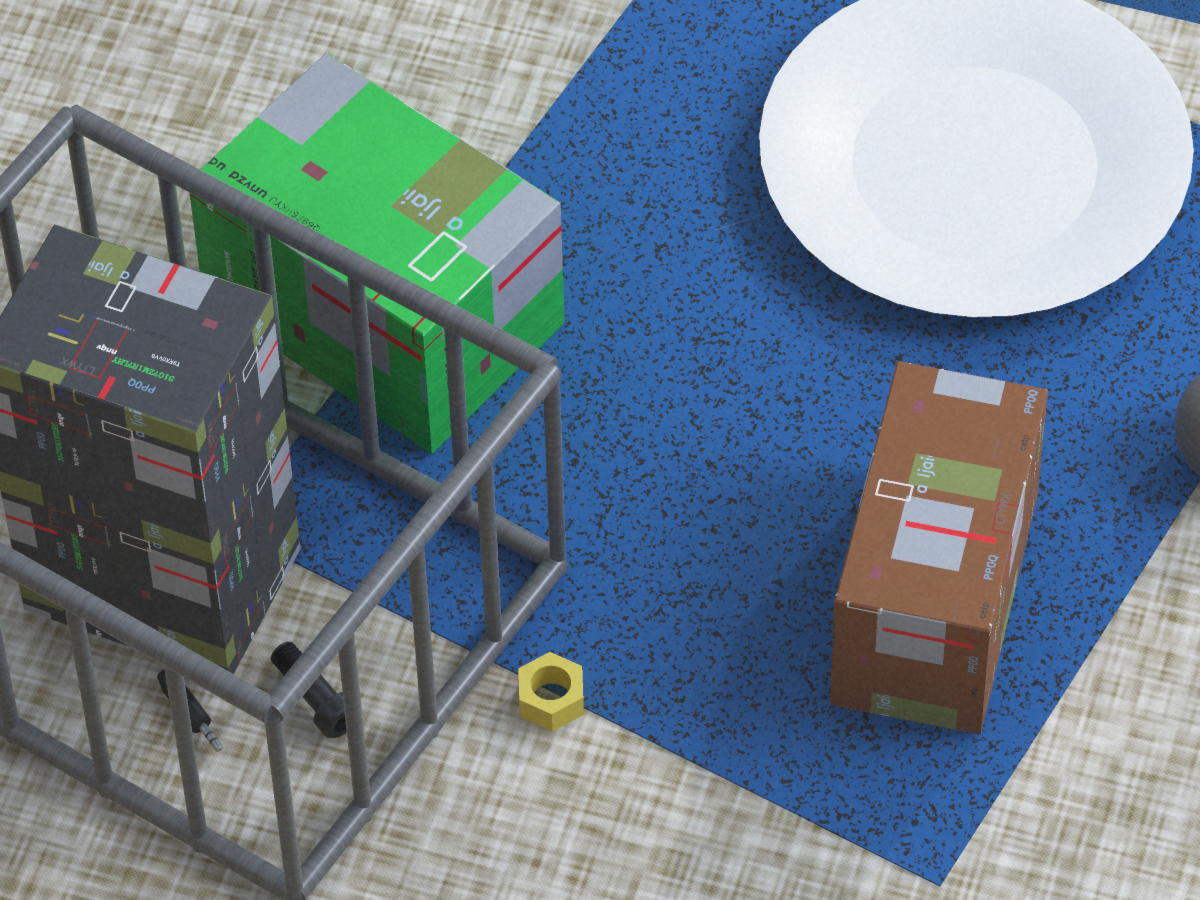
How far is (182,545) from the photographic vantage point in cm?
199.6

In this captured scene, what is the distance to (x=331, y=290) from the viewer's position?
2089 millimetres

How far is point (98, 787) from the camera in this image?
203.1 cm

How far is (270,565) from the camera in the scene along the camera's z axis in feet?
6.796

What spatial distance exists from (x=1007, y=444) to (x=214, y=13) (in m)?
0.451

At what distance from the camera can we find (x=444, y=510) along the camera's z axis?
6.370ft

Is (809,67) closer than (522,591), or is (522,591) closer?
(522,591)

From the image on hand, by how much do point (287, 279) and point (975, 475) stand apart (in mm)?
301

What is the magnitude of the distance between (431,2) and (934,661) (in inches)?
17.17

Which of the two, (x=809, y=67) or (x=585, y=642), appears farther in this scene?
(x=809, y=67)

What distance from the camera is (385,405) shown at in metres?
2.129

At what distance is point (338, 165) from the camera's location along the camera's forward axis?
2.112 meters

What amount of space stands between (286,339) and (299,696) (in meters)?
0.288

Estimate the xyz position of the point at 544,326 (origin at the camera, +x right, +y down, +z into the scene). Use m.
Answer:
(-0.023, -0.052, 2.154)

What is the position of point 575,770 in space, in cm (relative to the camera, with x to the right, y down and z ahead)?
(-1.0, 12.8, 204.5)

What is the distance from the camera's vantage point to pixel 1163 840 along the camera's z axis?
2022mm
